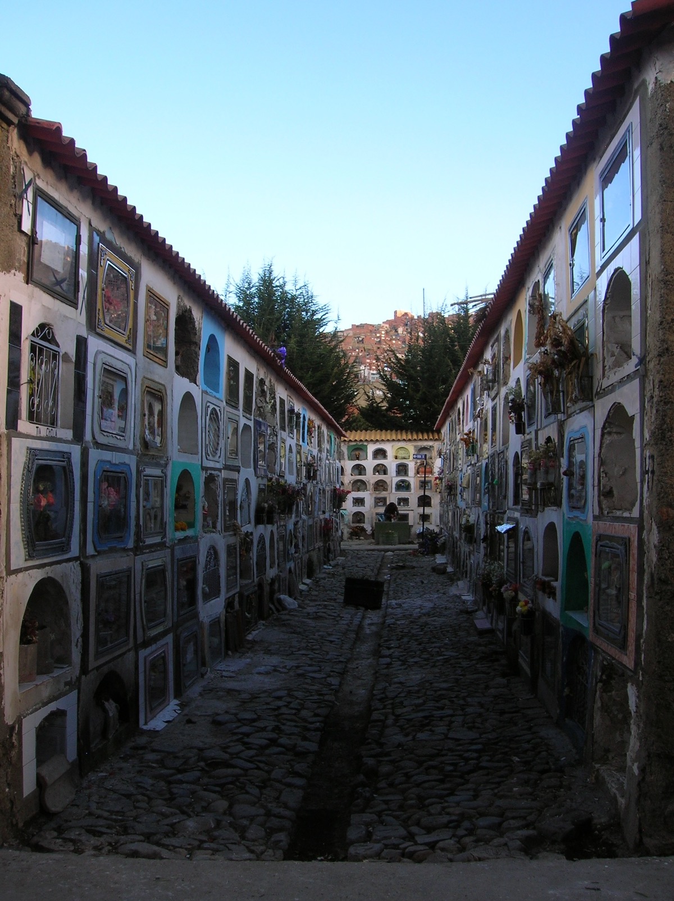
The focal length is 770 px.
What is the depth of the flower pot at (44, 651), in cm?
579.3
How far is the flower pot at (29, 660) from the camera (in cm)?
531.6
